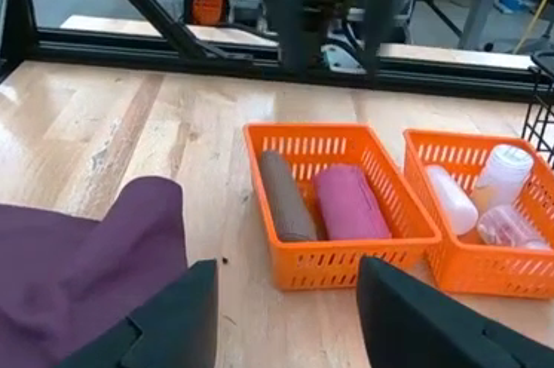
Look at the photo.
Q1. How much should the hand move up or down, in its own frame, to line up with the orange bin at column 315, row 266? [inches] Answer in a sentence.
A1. Shift 3.8 inches down.

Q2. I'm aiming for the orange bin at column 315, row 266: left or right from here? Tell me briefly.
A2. The orange bin at column 315, row 266? right.

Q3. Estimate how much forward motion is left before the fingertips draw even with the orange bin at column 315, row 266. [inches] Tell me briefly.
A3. Around 7.1 inches forward.

